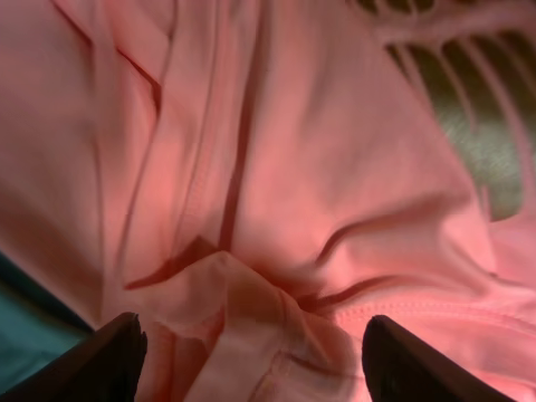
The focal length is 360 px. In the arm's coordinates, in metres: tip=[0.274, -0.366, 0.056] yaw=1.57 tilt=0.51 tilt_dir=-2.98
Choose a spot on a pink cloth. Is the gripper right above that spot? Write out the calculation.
Pink cloth: at (187, 150)
Spot straight below the gripper: (258, 313)
Error right in the picture: about -0.025 m
Error up in the picture: about 0.054 m
Picture right, in the arm's axes = (cos(yaw), sin(yaw)) = (cos(1.57), sin(1.57)) = (0.001, 1.000)
Picture up, in the arm's axes = (-sin(yaw), cos(yaw)) = (-1.000, 0.001)
Move = error right * picture right + error up * picture up = -0.025 * (0.001, 1.000) + 0.054 * (-1.000, 0.001) = (-0.054, -0.025) m
Goal = tip + move = (0.274, -0.366) + (-0.054, -0.025) = (0.220, -0.391) m
Length of the move = sqrt((-0.054)^2 + (-0.025)^2) = 0.060 m
Lined up (within 0.02 m)? 0.060 >= 0.02, so no
